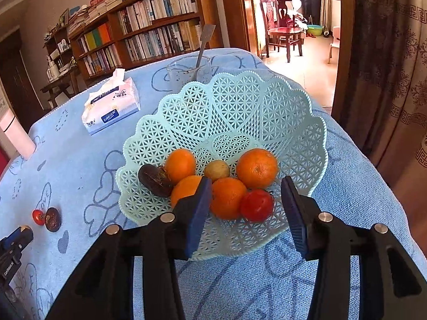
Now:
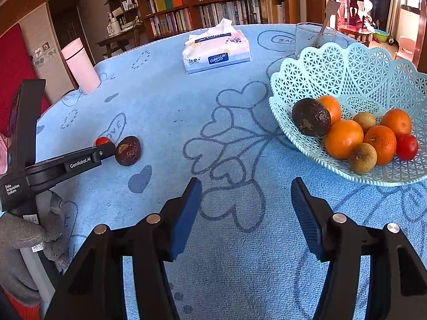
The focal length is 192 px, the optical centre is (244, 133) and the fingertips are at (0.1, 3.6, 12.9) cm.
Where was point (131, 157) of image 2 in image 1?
[54, 226]
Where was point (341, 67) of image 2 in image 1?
[207, 105]
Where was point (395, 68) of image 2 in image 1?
[266, 91]
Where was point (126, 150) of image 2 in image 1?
[49, 220]
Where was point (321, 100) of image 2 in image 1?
[169, 157]
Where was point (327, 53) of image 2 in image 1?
[188, 95]
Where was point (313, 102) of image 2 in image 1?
[147, 170]
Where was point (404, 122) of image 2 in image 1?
[259, 167]
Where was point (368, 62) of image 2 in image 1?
[236, 91]
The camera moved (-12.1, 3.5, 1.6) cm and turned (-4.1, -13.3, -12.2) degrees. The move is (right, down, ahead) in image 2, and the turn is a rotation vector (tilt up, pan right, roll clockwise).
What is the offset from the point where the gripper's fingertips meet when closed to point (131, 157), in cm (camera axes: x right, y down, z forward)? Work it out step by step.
In image 1: (54, 226)
Lens distortion: too large to triangulate
Depth by eye ≈ 19.4 cm
Right of the camera ≈ -13.1 cm
Down from the camera ≈ 2.8 cm
Offset = (right, down, depth) - fingertips = (-13.1, 2.8, 19.4) - (0.1, 3.6, 12.9) = (-13.2, -0.8, 6.5) cm
Between the fingers? no
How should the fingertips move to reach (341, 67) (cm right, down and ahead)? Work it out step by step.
In image 1: (207, 105)
Lens distortion: too large to triangulate
Depth by eye ≈ 24.0 cm
Right of the camera ≈ 14.1 cm
Down from the camera ≈ -9.5 cm
Offset = (right, down, depth) - fingertips = (14.1, -9.5, 24.0) - (0.1, 3.6, 12.9) = (14.0, -13.1, 11.1) cm
Between the fingers? no
